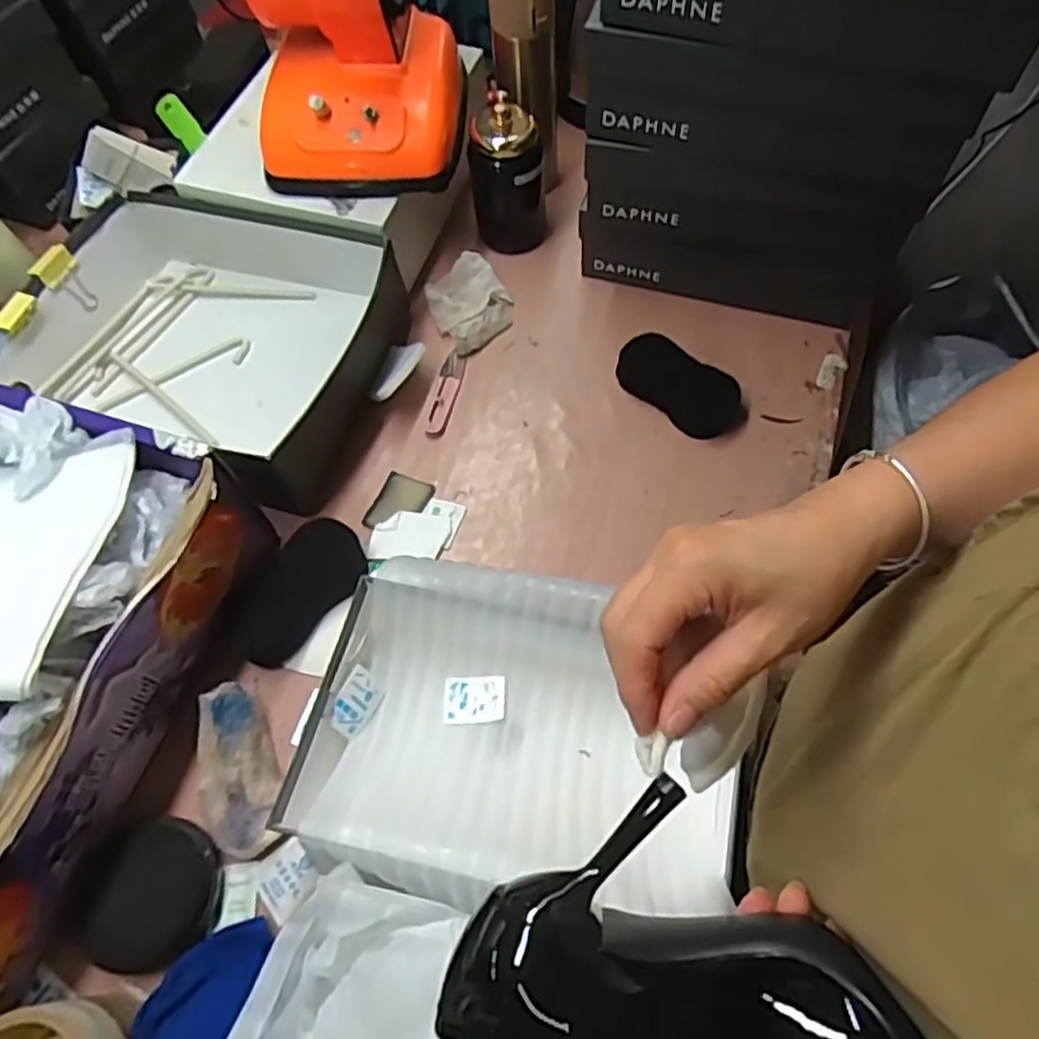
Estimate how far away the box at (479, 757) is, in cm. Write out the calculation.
Edges: (285, 778), (738, 778)
Actual size ≈ 32.9 cm
Size in pixels = 738 - 285 = 453 px
Focal length ≈ 730 px
Depth = focal length × actual size / size in pixels = 730 × 32.9 / 453 = 53.0 cm
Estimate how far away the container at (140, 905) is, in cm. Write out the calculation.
Edges: (192, 822), (116, 975)
Actual size ≈ 12.0 cm
Size in pixels = √((192 - 116)² + (975 - 822)²) = 171 px
Depth = focal length × actual size / size in pixels = 730 × 12.0 / 171 = 51.2 cm
